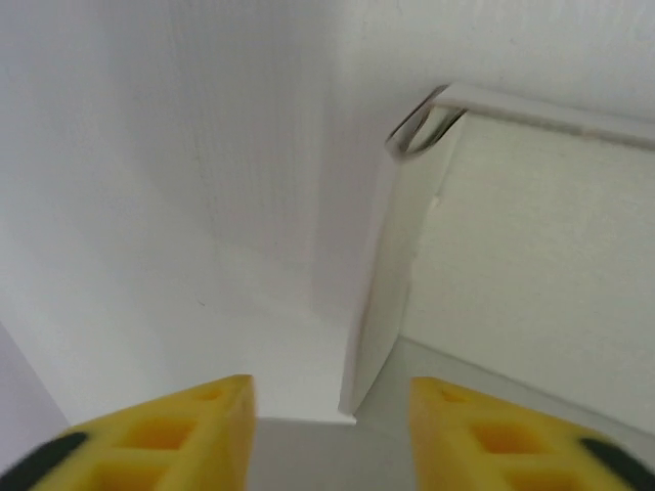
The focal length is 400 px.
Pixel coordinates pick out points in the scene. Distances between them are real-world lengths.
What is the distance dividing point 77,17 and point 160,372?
0.236 m

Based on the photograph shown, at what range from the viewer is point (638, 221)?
104 millimetres

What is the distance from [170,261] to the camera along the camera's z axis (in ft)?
0.686

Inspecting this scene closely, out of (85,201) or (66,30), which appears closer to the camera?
(66,30)

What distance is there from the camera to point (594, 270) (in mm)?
117

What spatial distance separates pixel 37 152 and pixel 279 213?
5.70 inches

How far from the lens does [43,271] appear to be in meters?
0.287

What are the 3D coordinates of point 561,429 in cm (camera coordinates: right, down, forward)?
(3.9, 3.0, 6.5)

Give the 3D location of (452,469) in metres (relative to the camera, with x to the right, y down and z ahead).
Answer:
(0.020, 0.034, 0.061)

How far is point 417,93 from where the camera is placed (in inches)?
4.36

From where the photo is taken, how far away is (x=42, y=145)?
0.659 ft

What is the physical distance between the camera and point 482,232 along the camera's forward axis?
0.125 meters

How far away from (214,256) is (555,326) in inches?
5.62

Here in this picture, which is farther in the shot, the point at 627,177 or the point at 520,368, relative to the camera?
the point at 520,368

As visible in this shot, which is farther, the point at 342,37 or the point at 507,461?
the point at 342,37

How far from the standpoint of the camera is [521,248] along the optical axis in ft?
0.402

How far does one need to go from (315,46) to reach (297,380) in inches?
6.61

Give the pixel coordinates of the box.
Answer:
(385, 276)
